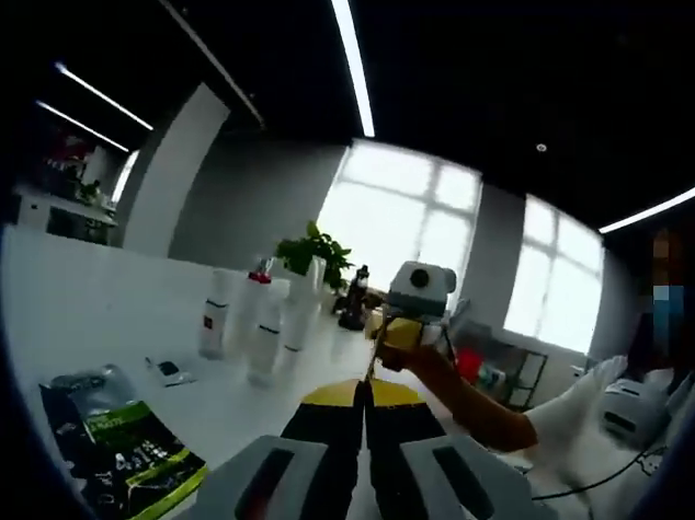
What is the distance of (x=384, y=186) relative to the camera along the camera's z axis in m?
2.501

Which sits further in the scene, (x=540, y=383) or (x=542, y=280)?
(x=542, y=280)

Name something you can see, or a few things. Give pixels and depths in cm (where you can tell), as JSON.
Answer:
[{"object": "potted plant", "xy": [296, 254], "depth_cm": 97.9}, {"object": "white table", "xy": [84, 315]}]

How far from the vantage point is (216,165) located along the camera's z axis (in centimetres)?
268.8

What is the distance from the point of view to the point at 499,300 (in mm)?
2176

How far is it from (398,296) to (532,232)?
3.005m

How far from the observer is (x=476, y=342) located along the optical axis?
203.0cm

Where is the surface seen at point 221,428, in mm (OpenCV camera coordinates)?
(-118, 151, 146)

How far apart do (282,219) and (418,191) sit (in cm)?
155.2

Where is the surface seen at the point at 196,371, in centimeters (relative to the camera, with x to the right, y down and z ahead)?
(-18.8, 13.3, 21.6)

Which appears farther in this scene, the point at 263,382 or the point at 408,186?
the point at 408,186

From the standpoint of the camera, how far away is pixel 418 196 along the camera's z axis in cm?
244.9

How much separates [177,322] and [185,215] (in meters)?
3.118

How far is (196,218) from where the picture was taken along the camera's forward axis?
8.498ft

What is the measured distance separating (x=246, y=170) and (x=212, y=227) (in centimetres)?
83.4

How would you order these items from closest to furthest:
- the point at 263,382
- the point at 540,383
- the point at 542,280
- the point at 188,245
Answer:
1. the point at 263,382
2. the point at 540,383
3. the point at 542,280
4. the point at 188,245

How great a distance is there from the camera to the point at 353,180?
253.9 centimetres

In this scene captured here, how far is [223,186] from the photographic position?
103.08 inches
